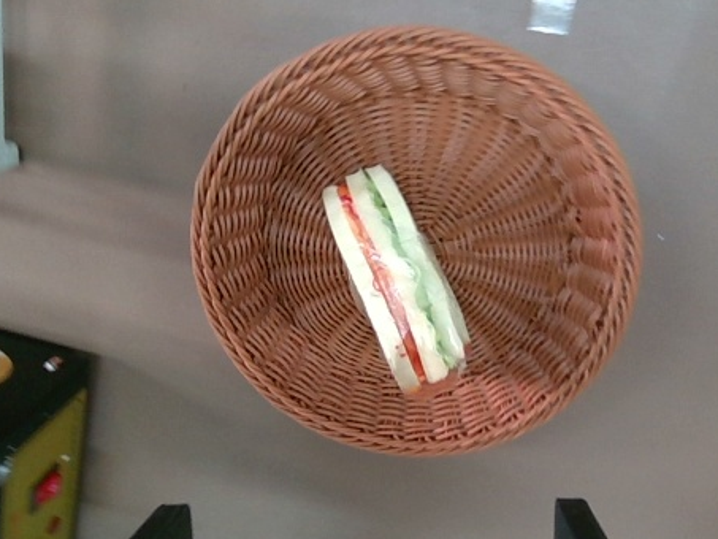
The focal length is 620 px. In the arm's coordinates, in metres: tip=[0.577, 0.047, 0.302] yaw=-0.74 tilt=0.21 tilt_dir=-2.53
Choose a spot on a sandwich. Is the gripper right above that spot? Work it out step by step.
Sandwich: pixel (397, 278)
Going straight down, the gripper lands at: (410, 231)
Gap right in the picture: about -0.007 m
Gap up in the picture: about -0.023 m
Picture right, in the arm's axes = (cos(yaw), sin(yaw)) = (cos(-0.74), sin(-0.74)) = (0.738, -0.674)
Picture up, in the arm's axes = (-sin(yaw), cos(yaw)) = (0.674, 0.738)
Move = gap right * picture right + gap up * picture up = -0.007 * (0.738, -0.674) + (-0.023) * (0.674, 0.738) = (-0.021, -0.012) m
New position = tip + move = (0.577, 0.047) + (-0.021, -0.012) = (0.556, 0.035) m
Distance to move = sqrt((-0.021)^2 + (-0.012)^2) = 0.024 m
Lined up (within 0.02 m)? 0.024 >= 0.02, so no
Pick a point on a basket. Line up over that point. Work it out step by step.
Basket: pixel (538, 149)
Going straight down, the gripper lands at: (410, 231)
Gap right in the picture: about 0.085 m
Gap up in the picture: about 0.041 m
Picture right, in the arm's axes = (cos(yaw), sin(yaw)) = (cos(-0.74), sin(-0.74)) = (0.738, -0.674)
Picture up, in the arm's axes = (-sin(yaw), cos(yaw)) = (0.674, 0.738)
Move = gap right * picture right + gap up * picture up = 0.085 * (0.738, -0.674) + 0.041 * (0.674, 0.738) = (0.090, -0.027) m
New position = tip + move = (0.577, 0.047) + (0.090, -0.027) = (0.667, 0.020) m
Distance to move = sqrt(0.090^2 + (-0.027)^2) = 0.094 m
Already lined up (within 0.02 m)? 0.094 >= 0.02, so no
